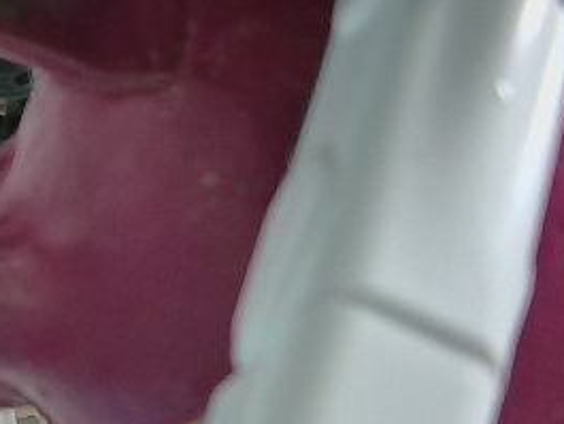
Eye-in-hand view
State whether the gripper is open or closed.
Can't tell from this view.
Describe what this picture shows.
A blurry close-up shows a shiny, pale white or silvery piece with a dark groove across it, in front of a smooth maroon surface.
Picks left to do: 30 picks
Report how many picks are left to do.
There are 30 picks left to do.
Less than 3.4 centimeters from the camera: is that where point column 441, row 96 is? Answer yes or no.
no
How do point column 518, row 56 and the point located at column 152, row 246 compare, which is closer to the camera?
point column 518, row 56
